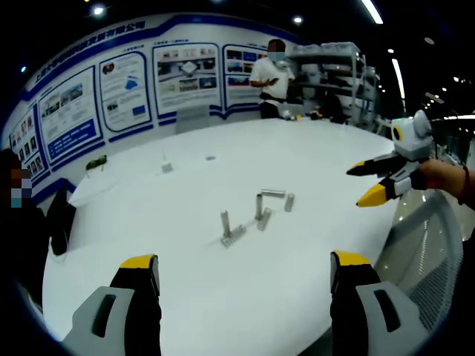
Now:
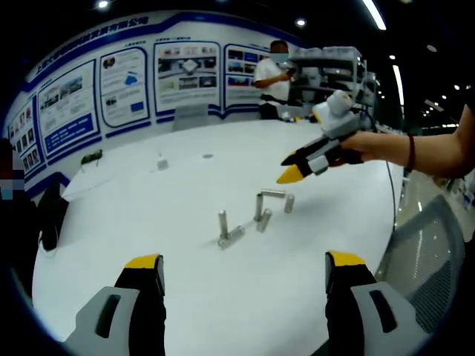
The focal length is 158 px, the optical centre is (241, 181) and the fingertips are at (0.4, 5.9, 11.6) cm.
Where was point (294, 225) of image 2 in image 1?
[294, 222]
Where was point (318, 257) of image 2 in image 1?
[318, 254]
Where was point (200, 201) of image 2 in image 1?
[204, 202]
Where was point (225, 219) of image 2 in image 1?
[227, 219]
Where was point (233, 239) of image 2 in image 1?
[235, 237]
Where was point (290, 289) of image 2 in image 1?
[291, 285]
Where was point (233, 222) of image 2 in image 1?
[235, 221]
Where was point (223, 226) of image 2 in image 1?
[226, 225]
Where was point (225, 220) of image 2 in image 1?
[227, 220]
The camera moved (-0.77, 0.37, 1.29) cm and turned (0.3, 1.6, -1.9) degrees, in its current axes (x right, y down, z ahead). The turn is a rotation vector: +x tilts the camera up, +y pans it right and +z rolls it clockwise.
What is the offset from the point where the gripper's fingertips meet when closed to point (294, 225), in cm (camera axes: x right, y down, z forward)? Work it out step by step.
Same point in image 1: (294, 222)
Lens distortion: small
Corrected for the turn = (294, 222) rotated by (-0.3, -1.6, 1.9) degrees = (288, 224)
Parallax in x = 288 − 294 = -6 px, too small to triangulate
Estimated depth ≈ 28.4 cm
Right of the camera ≈ 10.2 cm
Down from the camera ≈ 8.4 cm
Offset = (right, down, depth) − fingertips = (10.2, 8.4, 28.4) − (0.4, 5.9, 11.6) = (9.8, 2.5, 16.8) cm
Between the fingers? no
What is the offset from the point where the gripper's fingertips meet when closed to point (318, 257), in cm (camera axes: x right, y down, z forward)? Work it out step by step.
Same point in image 1: (318, 254)
Lens distortion: too large to triangulate
Estimated depth ≈ 21.6 cm
Right of the camera ≈ 12.6 cm
Down from the camera ≈ 12.5 cm
Offset = (right, down, depth) − fingertips = (12.6, 12.5, 21.6) − (0.4, 5.9, 11.6) = (12.2, 6.6, 10.0) cm
Between the fingers? no
